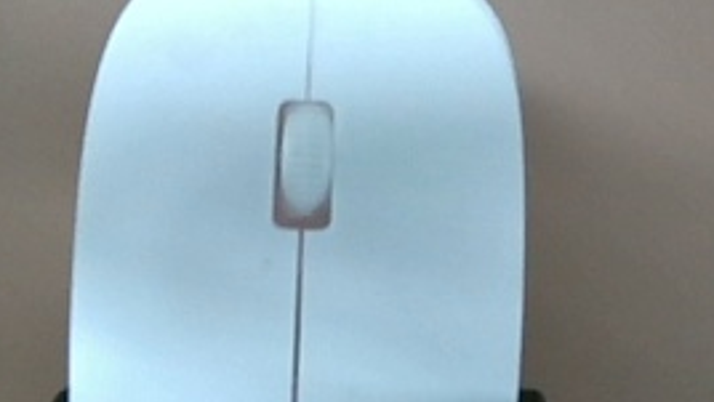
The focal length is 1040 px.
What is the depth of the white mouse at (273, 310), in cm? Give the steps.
Physical span ≈ 5.6 cm
Opposite edges: (73, 310), (520, 310)
Apparent span = 520 - 73 = 447 px
Distance = focal length × physical span / apparent span = 1040 × 5.6 / 447 = 13.0 cm
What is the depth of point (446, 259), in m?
0.130
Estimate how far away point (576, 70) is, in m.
0.264
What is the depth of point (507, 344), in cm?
13.1
